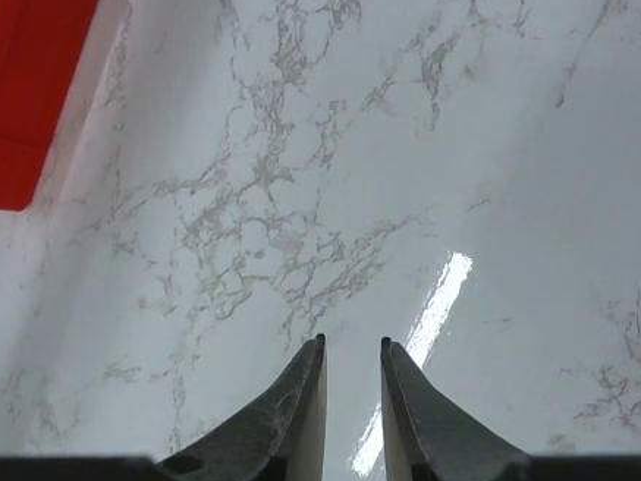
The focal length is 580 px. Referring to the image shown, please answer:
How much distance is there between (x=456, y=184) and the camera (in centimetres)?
30.7

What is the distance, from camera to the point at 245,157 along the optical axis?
38.5 centimetres

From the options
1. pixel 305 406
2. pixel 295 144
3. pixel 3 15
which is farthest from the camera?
pixel 3 15

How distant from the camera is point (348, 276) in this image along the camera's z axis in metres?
0.336

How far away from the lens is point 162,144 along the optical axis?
0.426 metres

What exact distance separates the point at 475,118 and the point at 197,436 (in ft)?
0.883

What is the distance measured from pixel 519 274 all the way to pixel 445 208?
2.13 inches

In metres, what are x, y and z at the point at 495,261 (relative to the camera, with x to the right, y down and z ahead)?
(0.091, 0.011, 0.292)

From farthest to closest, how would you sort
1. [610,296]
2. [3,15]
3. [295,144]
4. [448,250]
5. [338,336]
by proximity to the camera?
1. [3,15]
2. [295,144]
3. [338,336]
4. [448,250]
5. [610,296]

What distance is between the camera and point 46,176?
0.493 m

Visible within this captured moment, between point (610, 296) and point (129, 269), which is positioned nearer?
point (610, 296)

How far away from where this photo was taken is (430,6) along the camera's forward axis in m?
0.327

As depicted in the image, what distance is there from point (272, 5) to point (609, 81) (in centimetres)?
21.9

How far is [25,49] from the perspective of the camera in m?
0.438

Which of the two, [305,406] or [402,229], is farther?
[402,229]

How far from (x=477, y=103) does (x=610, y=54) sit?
68 millimetres

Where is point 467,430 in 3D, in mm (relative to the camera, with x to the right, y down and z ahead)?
(23, 30, 87)

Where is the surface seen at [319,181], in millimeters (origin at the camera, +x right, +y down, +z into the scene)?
(0, -36, 353)

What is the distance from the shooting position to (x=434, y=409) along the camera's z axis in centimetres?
9.6

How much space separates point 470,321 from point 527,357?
0.034 metres

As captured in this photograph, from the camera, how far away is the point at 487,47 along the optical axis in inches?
12.08

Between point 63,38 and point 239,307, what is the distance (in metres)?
0.260
